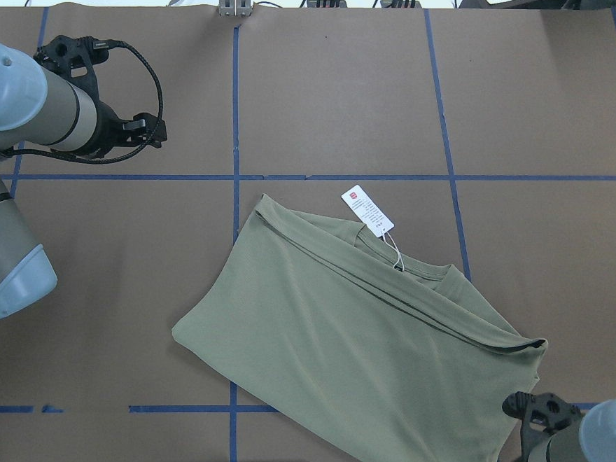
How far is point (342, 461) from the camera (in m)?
0.734
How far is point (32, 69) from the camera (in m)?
0.443
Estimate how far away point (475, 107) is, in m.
0.955
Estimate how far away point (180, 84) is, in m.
0.973
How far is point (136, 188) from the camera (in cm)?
89.0
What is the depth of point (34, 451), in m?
0.733
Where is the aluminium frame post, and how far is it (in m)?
(234, 0), 0.994 m
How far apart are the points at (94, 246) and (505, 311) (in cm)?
70.6
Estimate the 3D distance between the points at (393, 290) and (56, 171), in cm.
63.4
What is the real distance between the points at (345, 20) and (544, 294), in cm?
65.9
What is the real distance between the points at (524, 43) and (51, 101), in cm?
98.4
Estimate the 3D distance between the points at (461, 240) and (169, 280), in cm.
51.3
